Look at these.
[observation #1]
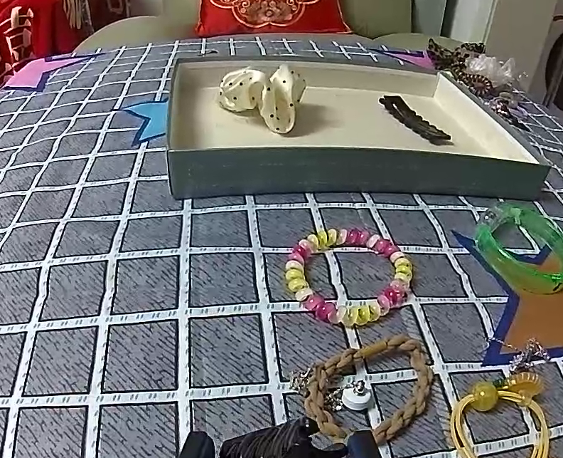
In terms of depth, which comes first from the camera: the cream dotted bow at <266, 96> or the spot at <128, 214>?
the spot at <128, 214>
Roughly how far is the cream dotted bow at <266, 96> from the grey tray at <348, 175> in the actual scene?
About 0.102 m apart.
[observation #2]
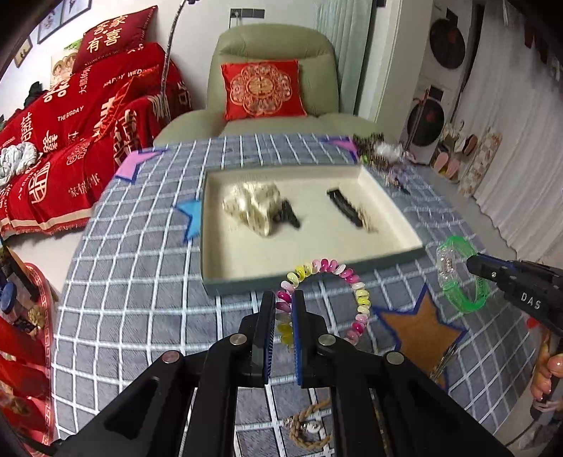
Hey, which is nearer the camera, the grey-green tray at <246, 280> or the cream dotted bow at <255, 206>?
That's the grey-green tray.
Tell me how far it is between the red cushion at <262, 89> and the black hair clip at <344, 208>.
Straight line: 0.916 m.
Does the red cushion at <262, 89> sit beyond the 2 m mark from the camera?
No
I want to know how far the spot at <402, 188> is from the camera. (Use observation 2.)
0.423 m from the camera.
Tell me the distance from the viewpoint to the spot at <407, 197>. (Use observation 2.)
Its depth is about 0.396 m.
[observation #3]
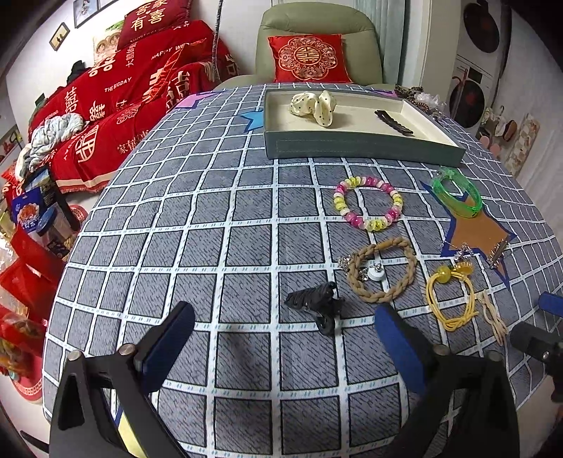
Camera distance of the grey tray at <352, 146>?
Depth: 0.225 m.
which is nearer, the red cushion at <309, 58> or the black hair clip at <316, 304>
It's the black hair clip.
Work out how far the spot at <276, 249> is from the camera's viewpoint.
Its depth is about 0.163 m.
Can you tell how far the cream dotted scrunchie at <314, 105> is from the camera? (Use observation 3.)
It's roughly 0.258 m from the lens.
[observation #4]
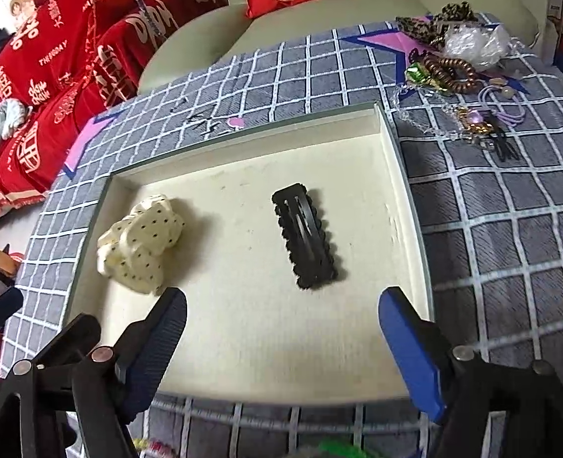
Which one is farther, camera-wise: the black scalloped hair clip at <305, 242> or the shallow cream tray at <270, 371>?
The black scalloped hair clip is the more distant one.
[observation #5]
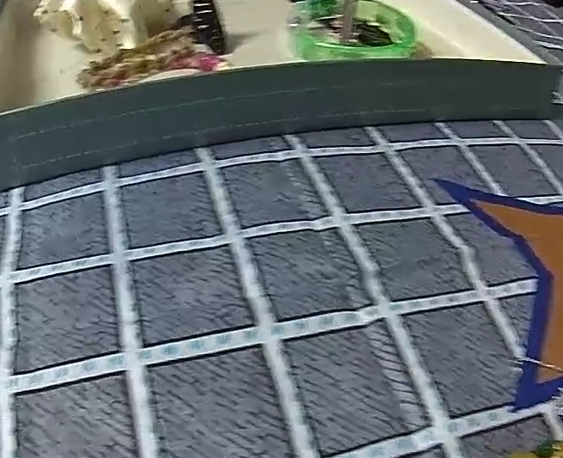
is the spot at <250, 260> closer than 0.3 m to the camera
Yes
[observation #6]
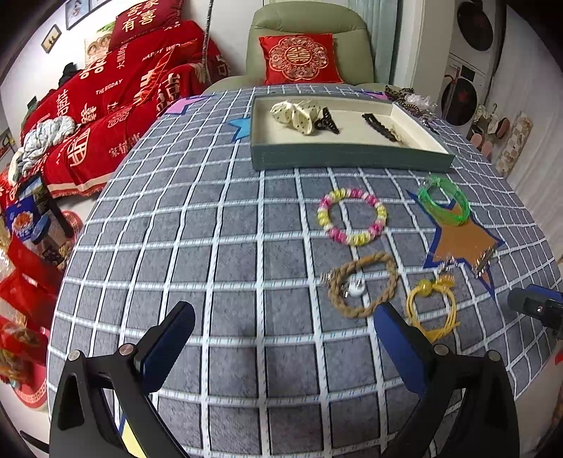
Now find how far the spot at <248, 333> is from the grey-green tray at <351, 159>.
Close to 0.216 m.
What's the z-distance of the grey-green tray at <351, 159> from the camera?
It's about 0.237 m away.
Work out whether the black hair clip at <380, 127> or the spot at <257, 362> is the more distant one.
Farther: the black hair clip at <380, 127>
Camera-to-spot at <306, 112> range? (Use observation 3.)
Maybe 0.275 m.
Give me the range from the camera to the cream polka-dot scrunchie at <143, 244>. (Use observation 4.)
The cream polka-dot scrunchie at <143, 244> sits about 0.225 m away.
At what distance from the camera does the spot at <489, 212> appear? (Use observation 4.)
Around 0.182 m.
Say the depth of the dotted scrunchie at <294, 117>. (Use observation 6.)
I'd say 0.282 m.
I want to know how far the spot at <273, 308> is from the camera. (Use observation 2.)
Approximately 0.096 m.
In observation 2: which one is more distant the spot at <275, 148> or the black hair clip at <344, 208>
The spot at <275, 148>, I'd say.
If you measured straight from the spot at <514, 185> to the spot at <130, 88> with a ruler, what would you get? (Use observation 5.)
They're about 0.166 m apart.
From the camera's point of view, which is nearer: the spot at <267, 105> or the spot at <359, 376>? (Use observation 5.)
The spot at <359, 376> is closest.
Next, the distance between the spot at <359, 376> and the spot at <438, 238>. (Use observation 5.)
Somewhere around 0.070 m.
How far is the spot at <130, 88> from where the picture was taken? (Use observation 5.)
Roughly 0.190 m.
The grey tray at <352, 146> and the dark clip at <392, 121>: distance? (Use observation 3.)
I'd say 0.160 m.
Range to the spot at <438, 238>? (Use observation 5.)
Estimated at 0.191 m.
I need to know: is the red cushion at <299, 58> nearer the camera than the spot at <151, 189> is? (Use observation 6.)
No
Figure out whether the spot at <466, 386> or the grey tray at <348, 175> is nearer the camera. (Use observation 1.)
Should be the spot at <466, 386>.
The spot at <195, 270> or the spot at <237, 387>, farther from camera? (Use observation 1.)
Farther: the spot at <195, 270>
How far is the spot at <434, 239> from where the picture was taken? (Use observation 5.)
0.190 m.
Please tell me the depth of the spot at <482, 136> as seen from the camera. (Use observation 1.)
Approximately 0.399 m.
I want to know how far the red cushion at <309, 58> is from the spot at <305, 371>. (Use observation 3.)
1.252 m or so.
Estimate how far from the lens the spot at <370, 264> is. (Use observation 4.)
0.199 m, roughly.
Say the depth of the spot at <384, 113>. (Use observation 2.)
1.114 m.
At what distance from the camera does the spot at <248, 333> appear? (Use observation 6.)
I'd estimate 0.139 m.
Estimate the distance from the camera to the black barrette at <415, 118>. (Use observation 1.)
Estimated at 0.398 m.
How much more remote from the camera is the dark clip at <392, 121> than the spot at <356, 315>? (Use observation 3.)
The dark clip at <392, 121> sits 0.166 m further back.
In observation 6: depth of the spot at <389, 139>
Close to 0.296 m.
